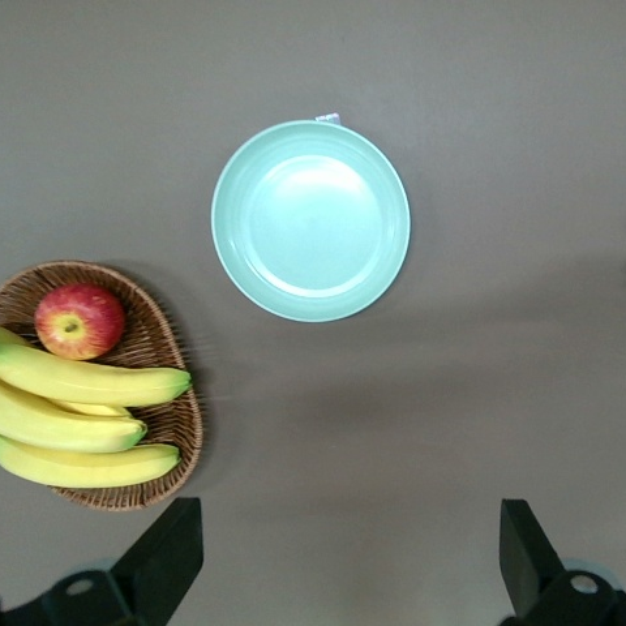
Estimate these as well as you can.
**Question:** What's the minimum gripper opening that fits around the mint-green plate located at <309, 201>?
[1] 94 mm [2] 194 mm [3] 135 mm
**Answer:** 2

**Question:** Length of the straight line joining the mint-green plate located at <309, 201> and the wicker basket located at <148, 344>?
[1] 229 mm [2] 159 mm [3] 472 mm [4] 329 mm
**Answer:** 1

